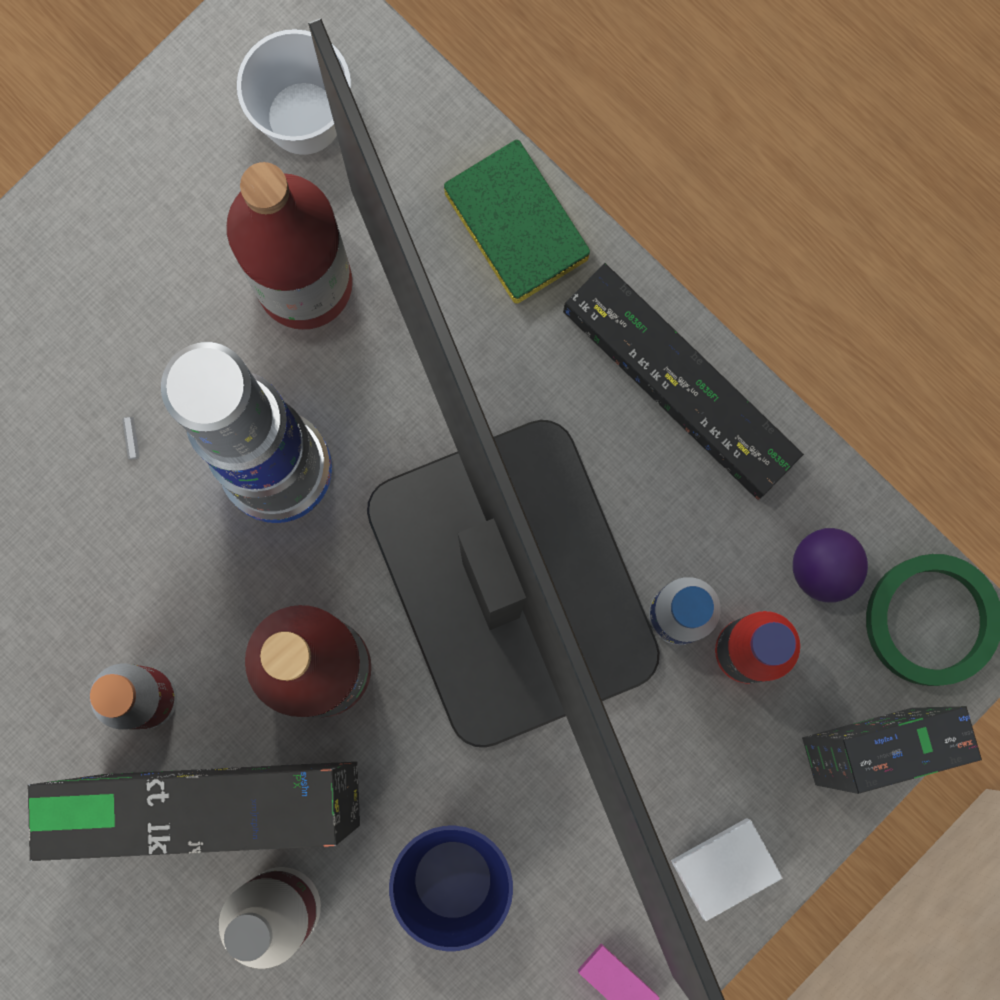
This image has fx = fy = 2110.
**Are the camera and the bottle at column 307, row 663 separated by more than 64 cm? Reply YES or NO.**
YES.

**The bottle at column 307, row 663 from the spot at pixel column 914, row 790, distance? Use cm.**
The distance separating the bottle at column 307, row 663 and the spot at pixel column 914, row 790 is roughly 138 cm.

**the depth at the spot at pixel column 469, row 524? Use cm.**
From where the picture was taken, the spot at pixel column 469, row 524 is about 163 cm away.

**What's the camera's distance to the spot at pixel column 168, row 30? Use cm.**
The z-distance from the camera to the spot at pixel column 168, row 30 is 263 cm.

**Please tell me whether the can at column 216, row 399 or the spot at pixel column 508, row 459 is farther from the camera.**
Of the two, the can at column 216, row 399 and the spot at pixel column 508, row 459, the farther is the spot at pixel column 508, row 459.

**depth from camera for the spot at pixel column 676, row 327
Use cm.**
Along the camera's viewing axis, the spot at pixel column 676, row 327 is 165 cm out.

